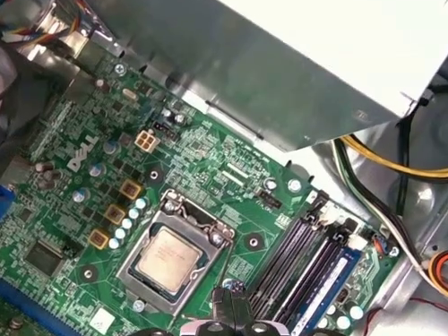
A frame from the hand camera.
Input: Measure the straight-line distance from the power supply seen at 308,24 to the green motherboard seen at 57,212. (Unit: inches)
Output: Close to 7.8 in.
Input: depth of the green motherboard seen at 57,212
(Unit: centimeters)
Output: That's 22.3 cm.
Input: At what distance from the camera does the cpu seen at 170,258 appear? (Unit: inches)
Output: Depth: 8.5 in.
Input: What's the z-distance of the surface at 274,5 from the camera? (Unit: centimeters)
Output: Looks like 8.3 cm.
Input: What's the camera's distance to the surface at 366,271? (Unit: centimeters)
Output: I'd estimate 22.4 cm.
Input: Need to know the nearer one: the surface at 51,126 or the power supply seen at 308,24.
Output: The power supply seen at 308,24 sits closer.
